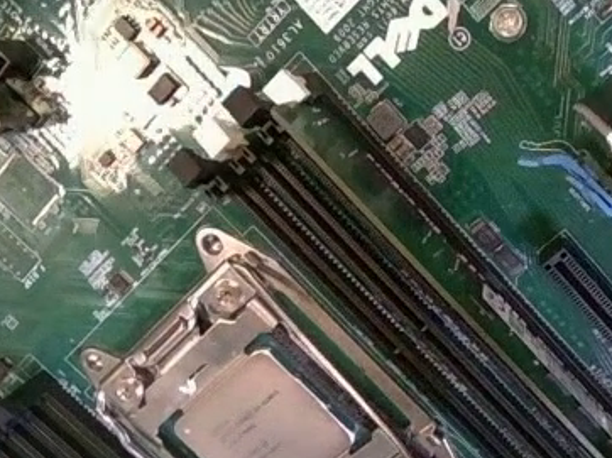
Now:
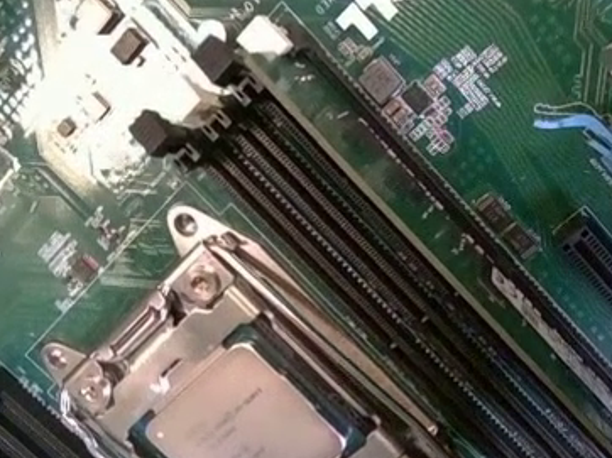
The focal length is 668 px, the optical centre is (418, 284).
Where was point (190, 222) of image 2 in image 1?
[216, 242]
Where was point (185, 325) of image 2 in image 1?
[210, 334]
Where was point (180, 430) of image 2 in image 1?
[205, 426]
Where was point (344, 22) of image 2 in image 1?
[353, 70]
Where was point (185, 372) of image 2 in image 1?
[210, 375]
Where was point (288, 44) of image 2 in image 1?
[306, 93]
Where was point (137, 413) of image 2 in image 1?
[167, 411]
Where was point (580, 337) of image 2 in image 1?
[562, 344]
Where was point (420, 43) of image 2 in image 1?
[419, 88]
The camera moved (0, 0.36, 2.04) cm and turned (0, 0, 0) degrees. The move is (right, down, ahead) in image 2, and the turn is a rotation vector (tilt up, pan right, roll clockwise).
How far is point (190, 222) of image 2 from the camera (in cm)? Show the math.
Same point in image 1: (216, 242)
Lens distortion: small
Corrected for the turn = (216, 242) rotated by (0, 0, 0) degrees = (216, 242)
Shift in x = 216 − 190 = 26 px
Pixels from centre = 216 − 418 = -202 px
Depth = (focal length × move right − pixels from centre × move ahead) / shift = (668 × 0 − (-202) × 2.04) / 26 = (0 − (-412.08)) / 26 = 412.08 / 26 = 15.8 cm
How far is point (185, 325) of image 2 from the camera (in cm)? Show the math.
Same point in image 1: (210, 334)
Lens distortion: small
Corrected for the turn = (210, 334) rotated by (0, 0, 0) degrees = (210, 334)
Shift in x = 210 − 185 = 25 px
Pixels from centre = 210 − 418 = -208 px
Depth = (focal length × move right − pixels from centre × move ahead) / shift = (668 × 0 − (-208) × 2.04) / 25 = (0 − (-424.32)) / 25 = 424.32 / 25 = 17.0 cm
